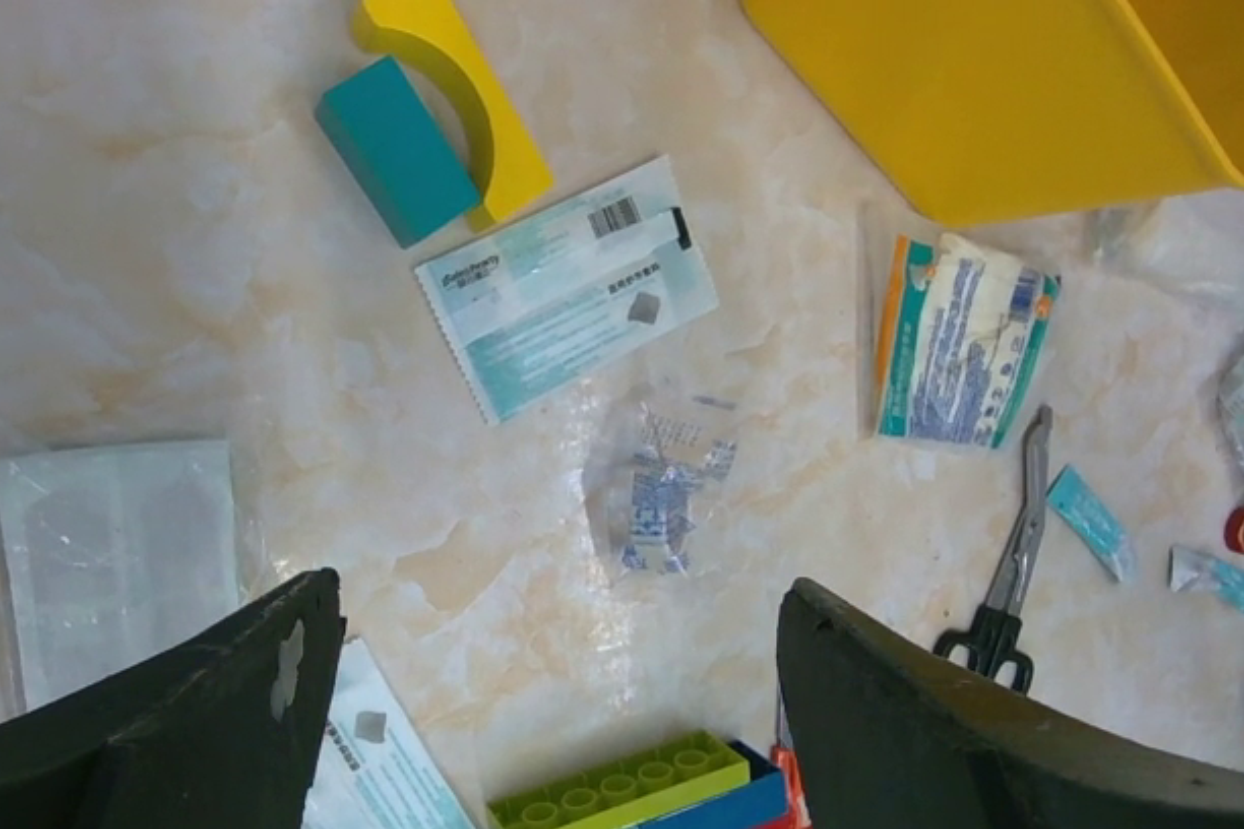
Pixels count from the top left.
The physical width of the toy block at (x=377, y=122) comes out to 29 millimeters.
Comparing how far the scissors at (x=988, y=639) and the toy block at (x=377, y=122) are from the camera, the farther is the scissors.
